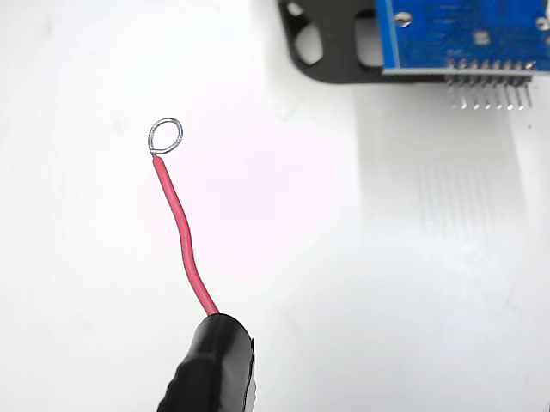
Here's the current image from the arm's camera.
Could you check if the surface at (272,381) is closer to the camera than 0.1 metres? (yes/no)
no
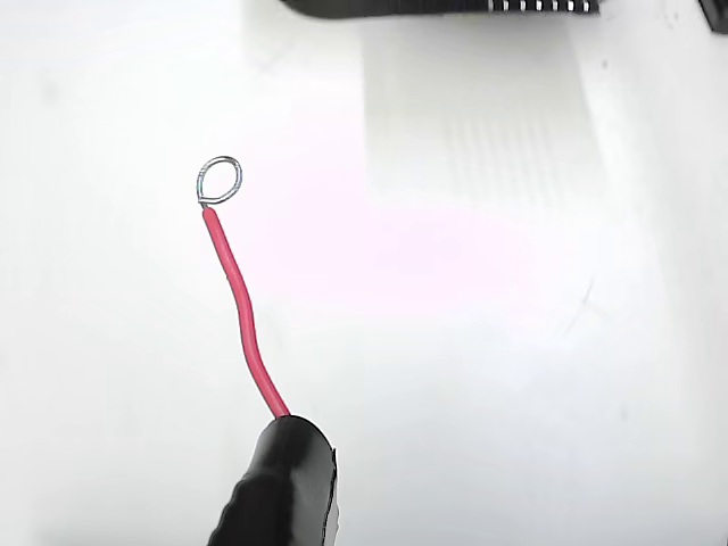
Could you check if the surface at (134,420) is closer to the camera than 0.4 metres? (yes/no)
yes
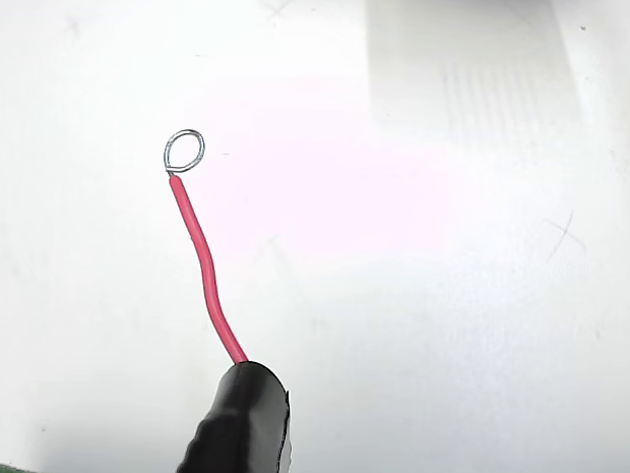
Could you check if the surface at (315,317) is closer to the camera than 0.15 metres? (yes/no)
no
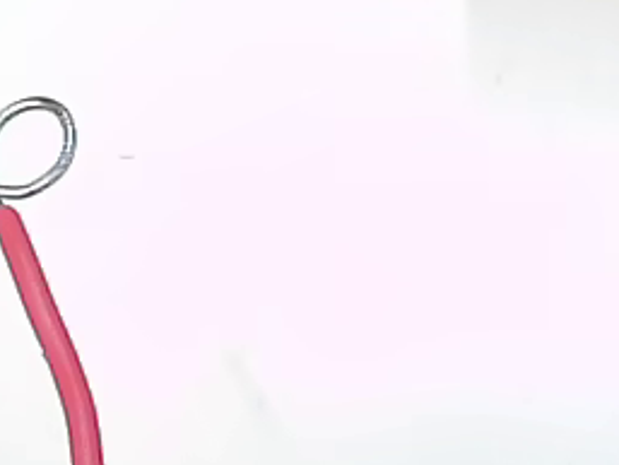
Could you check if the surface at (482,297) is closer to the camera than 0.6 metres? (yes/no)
yes
